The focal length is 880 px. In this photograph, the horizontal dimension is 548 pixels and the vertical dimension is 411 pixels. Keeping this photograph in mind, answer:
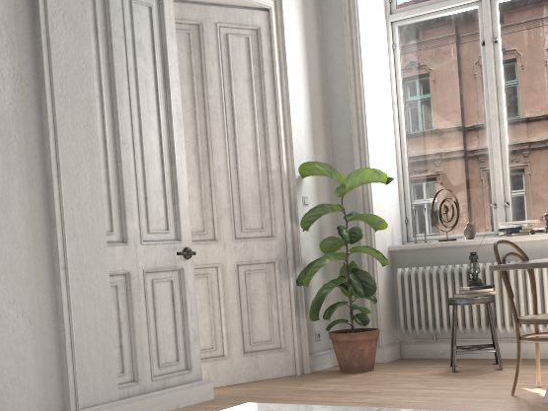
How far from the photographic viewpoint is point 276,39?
6.84 metres

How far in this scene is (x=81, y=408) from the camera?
4.90 meters

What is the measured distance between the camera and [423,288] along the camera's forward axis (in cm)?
697

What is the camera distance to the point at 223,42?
662cm

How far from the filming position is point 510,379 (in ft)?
18.4

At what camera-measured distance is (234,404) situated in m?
5.49

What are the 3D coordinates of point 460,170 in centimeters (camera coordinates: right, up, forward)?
(153, 29, 720)

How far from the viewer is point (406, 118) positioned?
749 cm

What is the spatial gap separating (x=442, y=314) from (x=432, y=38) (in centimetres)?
230

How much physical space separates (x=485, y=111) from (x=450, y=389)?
260 cm

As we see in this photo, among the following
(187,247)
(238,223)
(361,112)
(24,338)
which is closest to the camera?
(24,338)

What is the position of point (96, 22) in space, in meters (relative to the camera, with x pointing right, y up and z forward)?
(-1.07, 1.10, 5.37)

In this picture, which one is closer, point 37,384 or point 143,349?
point 37,384

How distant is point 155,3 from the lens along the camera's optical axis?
5828 mm

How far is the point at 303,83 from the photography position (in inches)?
280

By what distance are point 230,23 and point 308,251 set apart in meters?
1.84

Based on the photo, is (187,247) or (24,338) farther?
(187,247)

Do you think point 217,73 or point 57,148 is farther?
point 217,73

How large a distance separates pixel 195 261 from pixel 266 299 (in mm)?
663

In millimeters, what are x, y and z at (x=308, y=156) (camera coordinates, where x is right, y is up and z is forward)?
(278, 392, 7062)

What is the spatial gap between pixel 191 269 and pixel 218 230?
672mm

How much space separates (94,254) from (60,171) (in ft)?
1.72

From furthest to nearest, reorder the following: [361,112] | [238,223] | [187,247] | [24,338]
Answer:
[361,112]
[238,223]
[187,247]
[24,338]
